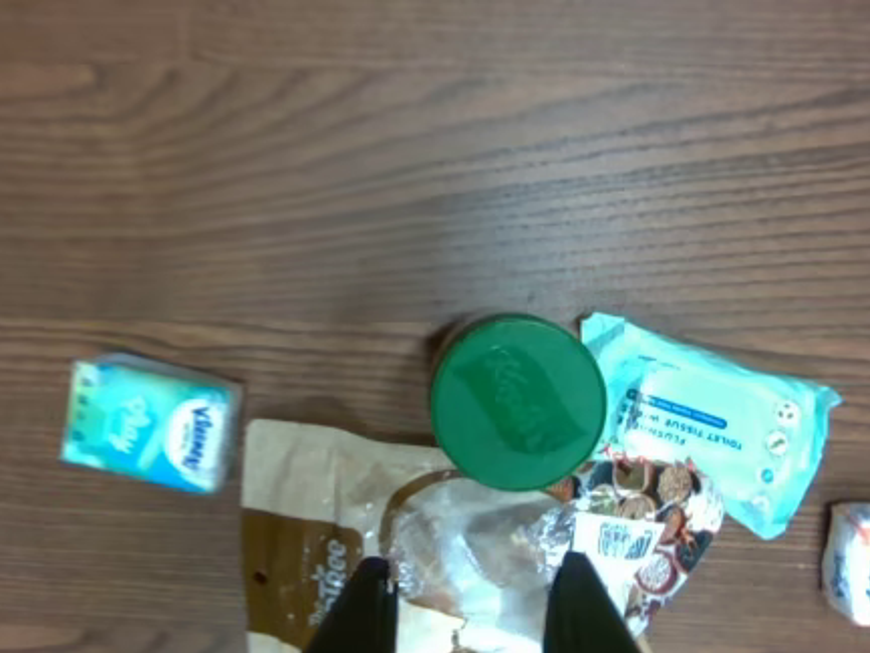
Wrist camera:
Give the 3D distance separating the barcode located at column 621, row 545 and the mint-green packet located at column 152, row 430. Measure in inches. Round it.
9 inches
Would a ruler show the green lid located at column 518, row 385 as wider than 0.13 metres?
No
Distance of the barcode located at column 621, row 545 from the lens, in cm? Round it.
29 centimetres
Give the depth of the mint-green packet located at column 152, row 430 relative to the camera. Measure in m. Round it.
0.30 metres
